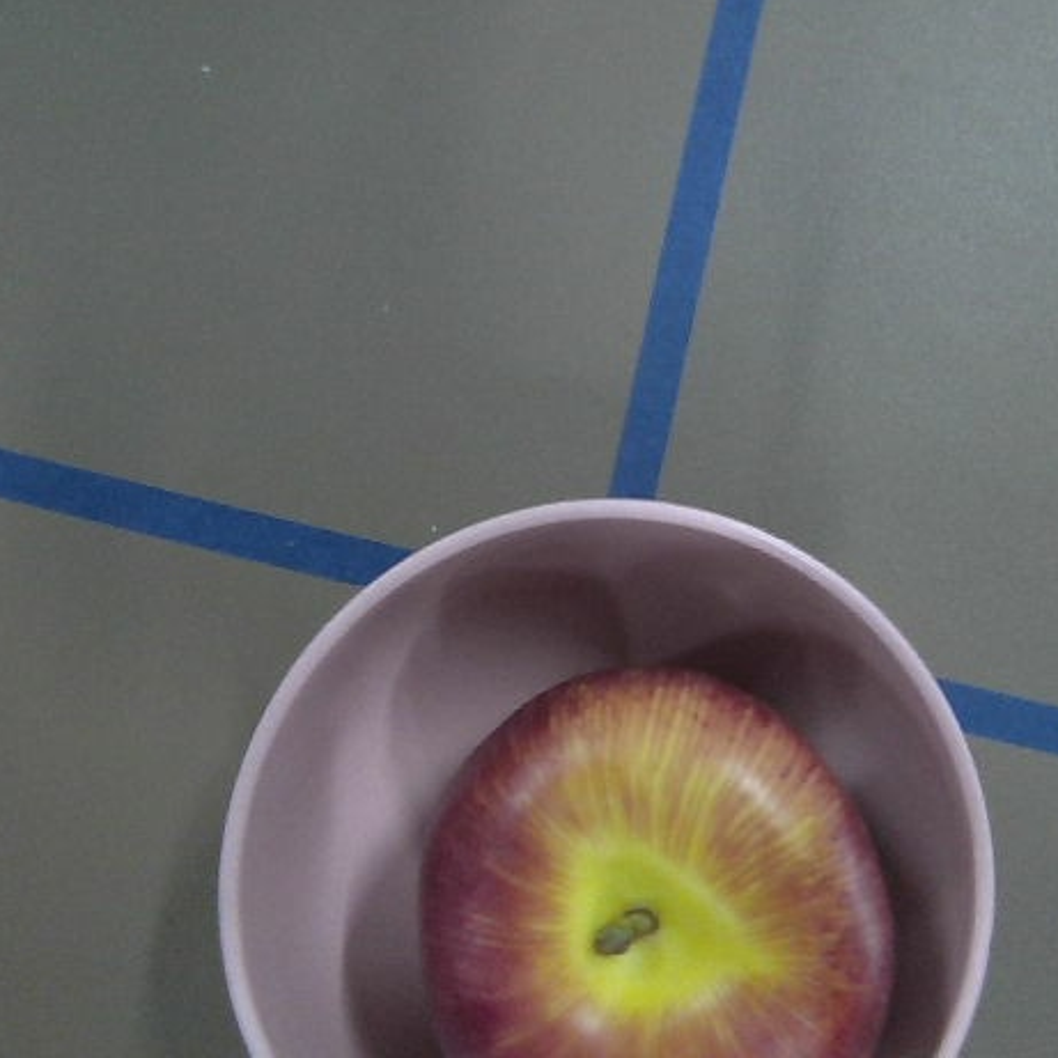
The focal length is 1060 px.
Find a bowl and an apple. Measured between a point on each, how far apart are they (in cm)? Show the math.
Bowl: at (333, 671), depth ≈ 18.0 cm
Apple: at (652, 877), depth ≈ 17.1 cm
Offset in the image plane ≈ 6.2 cm
Depth offset = 18.0 - 17.1 = 0.9 cm
Straight-line distance = √(offset in the image plane² + depth offset²) = √(6.2² + 0.9²) = 6.3 cm
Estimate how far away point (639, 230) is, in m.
0.231
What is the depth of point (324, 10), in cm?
23.4
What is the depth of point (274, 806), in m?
0.177
